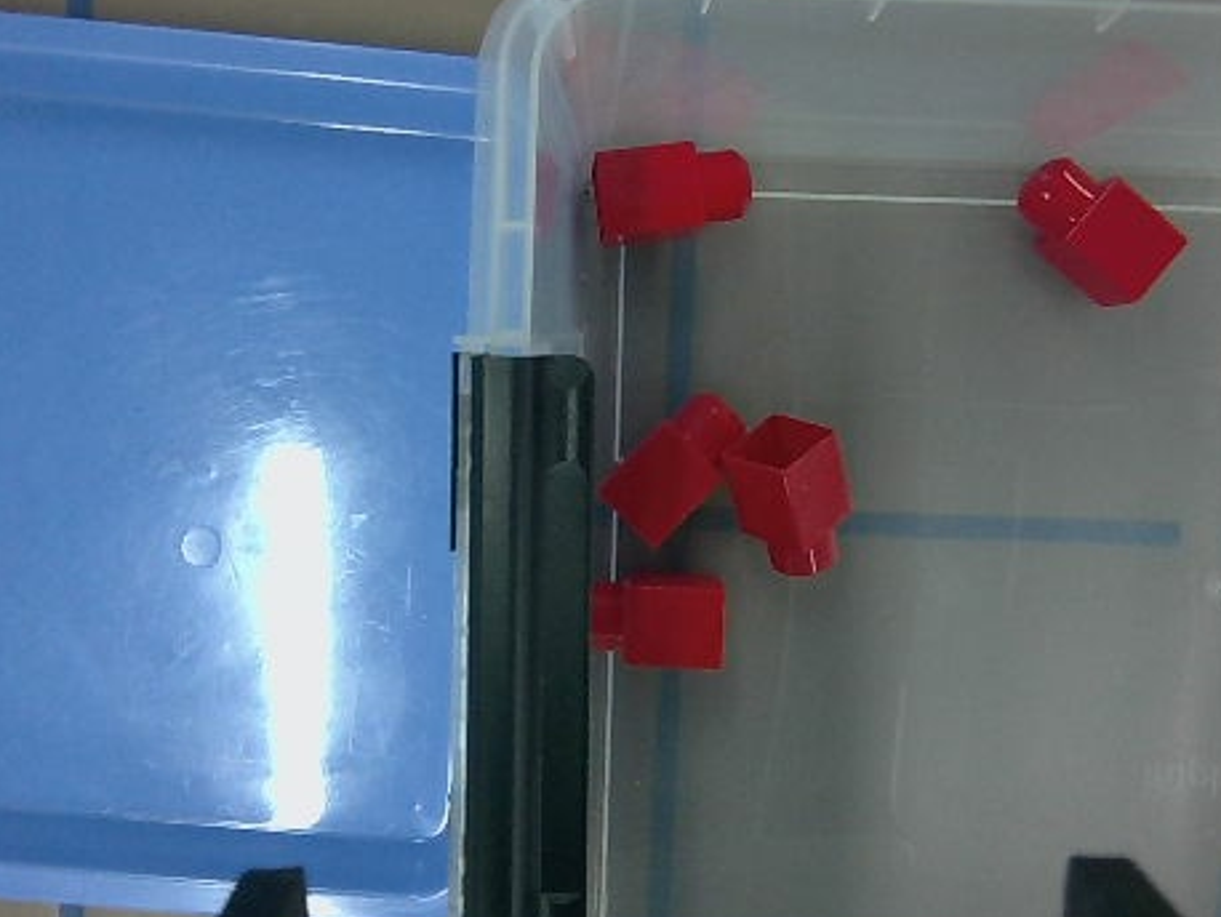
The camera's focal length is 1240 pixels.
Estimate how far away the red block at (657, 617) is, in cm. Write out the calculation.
Physical span ≈ 3.4 cm
Edge pixels: (657, 574), (657, 667)
Span in pixels = 667 − 574 = 93 px
Distance = focal length × physical span / span in pixels = 1240 × 3.4 / 93 = 45.3 cm
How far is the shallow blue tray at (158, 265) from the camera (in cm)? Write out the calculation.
Physical span ≈ 33.3 cm
Edge pixels: (128, 904), (168, 30)
Span in pixels = √((168 − 128)² + (904 − 30)²) = 875 px
Distance = focal length × physical span / span in pixels = 1240 × 33.3 / 875 = 47.2 cm
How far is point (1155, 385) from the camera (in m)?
0.493
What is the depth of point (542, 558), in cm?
31.8
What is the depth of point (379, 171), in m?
0.485
